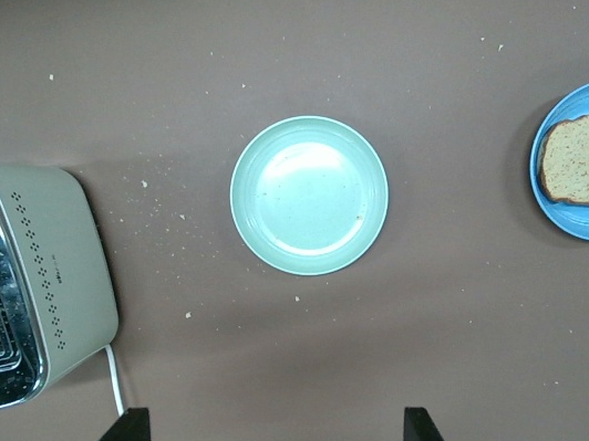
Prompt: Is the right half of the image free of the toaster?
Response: Yes.

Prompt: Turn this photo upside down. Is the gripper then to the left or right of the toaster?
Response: Left.

